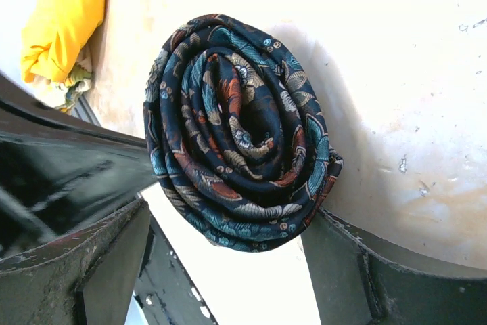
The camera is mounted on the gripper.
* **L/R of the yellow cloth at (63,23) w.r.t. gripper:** left
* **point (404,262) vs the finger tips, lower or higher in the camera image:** lower
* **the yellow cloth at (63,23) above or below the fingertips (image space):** above
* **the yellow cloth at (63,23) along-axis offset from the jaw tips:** 11.1 inches
